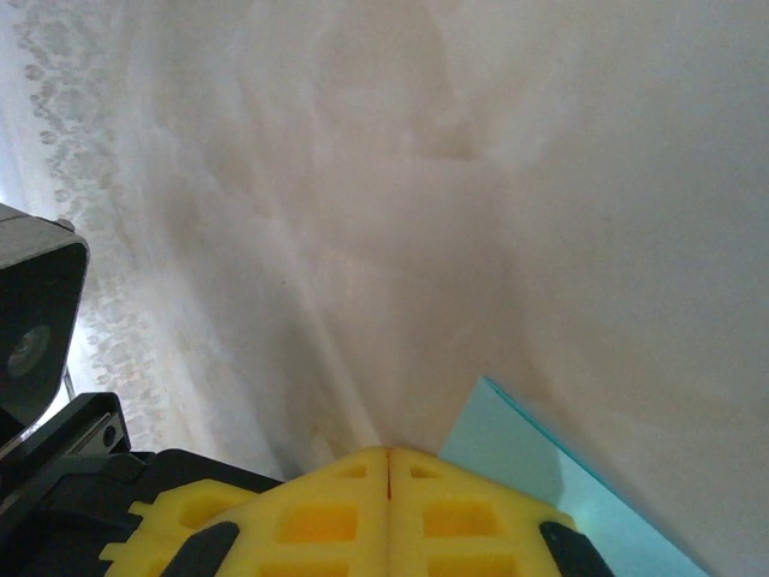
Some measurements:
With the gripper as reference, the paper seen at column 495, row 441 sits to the right.
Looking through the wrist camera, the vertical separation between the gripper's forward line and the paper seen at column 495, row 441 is 0.8 inches up.
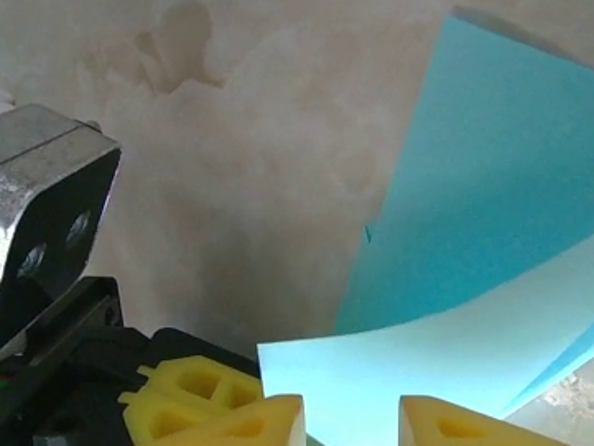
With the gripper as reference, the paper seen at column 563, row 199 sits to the right.
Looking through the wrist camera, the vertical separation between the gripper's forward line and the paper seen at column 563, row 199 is 0.6 inches up.
